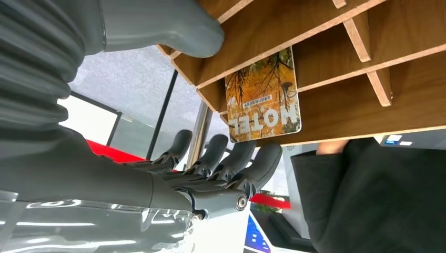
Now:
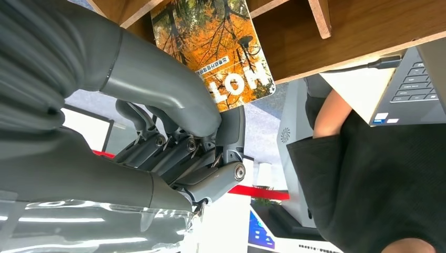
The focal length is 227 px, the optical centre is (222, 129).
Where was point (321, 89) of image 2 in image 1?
hidden
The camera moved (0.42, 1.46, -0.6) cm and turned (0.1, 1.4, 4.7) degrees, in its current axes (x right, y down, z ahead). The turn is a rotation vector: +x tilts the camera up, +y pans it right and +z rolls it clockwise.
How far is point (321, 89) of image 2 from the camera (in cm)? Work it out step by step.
Match in image 1: hidden, so can't triangulate
Depth by eye ≈ 68.3 cm
